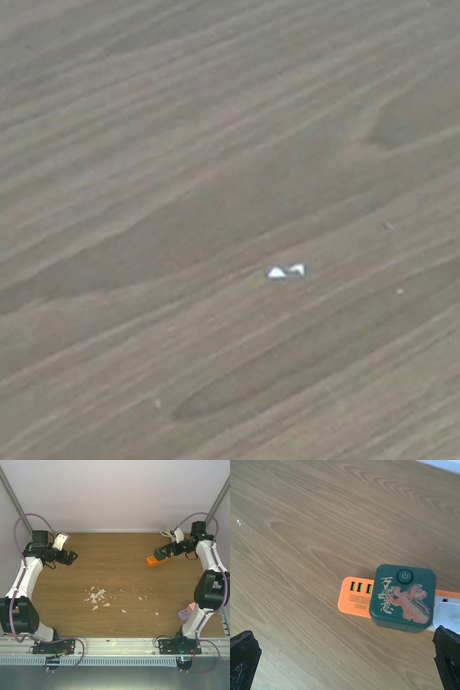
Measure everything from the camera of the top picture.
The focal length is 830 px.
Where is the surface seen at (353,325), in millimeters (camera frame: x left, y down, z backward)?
(-50, 40, -344)

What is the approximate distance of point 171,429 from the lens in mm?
308

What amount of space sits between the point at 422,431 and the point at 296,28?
19.7cm

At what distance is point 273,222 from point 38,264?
0.101 metres

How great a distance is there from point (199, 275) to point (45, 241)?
0.064m

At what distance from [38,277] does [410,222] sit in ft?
0.532

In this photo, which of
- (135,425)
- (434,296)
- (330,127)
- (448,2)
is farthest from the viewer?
(448,2)

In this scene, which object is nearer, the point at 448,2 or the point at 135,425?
the point at 135,425

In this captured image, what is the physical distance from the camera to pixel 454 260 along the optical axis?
1.209 ft

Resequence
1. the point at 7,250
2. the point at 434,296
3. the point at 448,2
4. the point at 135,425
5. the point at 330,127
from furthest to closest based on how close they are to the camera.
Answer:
the point at 448,2, the point at 330,127, the point at 434,296, the point at 7,250, the point at 135,425

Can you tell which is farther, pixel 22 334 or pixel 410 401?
pixel 410 401

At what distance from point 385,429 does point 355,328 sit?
0.043m

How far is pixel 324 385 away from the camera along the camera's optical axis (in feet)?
1.080

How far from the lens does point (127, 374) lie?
314mm

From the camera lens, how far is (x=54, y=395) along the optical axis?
0.998 ft

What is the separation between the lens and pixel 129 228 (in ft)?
1.128

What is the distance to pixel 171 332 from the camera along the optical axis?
0.326 meters

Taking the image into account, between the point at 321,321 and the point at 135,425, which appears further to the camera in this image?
the point at 321,321

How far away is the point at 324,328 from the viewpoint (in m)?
0.341

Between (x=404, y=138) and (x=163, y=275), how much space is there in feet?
0.437

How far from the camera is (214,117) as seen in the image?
0.378 m

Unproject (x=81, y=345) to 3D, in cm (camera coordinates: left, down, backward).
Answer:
(5.8, 4.5, -31.6)

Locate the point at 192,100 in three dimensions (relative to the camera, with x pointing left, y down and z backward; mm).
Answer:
(17, -57, -380)
